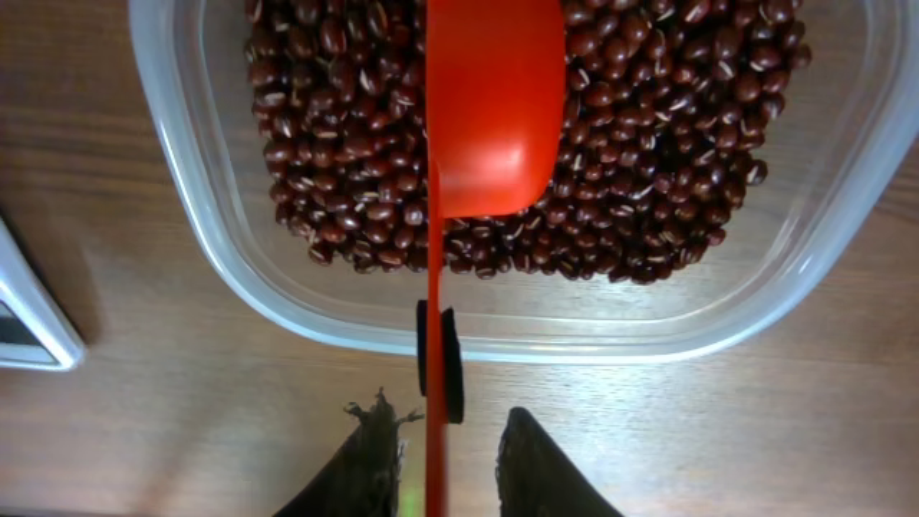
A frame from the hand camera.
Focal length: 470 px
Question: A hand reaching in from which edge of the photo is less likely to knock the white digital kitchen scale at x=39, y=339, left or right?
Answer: right

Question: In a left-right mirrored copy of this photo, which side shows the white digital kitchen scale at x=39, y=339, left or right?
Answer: right

